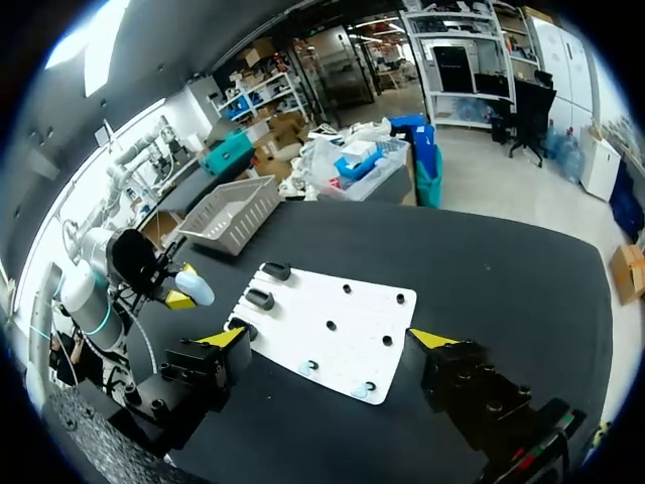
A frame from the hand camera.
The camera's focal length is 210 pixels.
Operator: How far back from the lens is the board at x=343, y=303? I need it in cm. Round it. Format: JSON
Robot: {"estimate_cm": 30}
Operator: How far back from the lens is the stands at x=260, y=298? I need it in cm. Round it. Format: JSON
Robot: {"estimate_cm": 32}
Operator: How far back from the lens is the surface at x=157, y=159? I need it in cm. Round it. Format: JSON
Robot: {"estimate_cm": 140}
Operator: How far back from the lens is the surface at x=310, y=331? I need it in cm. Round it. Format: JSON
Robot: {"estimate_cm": 29}
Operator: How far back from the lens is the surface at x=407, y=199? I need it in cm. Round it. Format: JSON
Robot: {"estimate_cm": 98}
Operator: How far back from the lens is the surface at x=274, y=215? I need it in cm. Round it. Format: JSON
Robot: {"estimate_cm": 56}
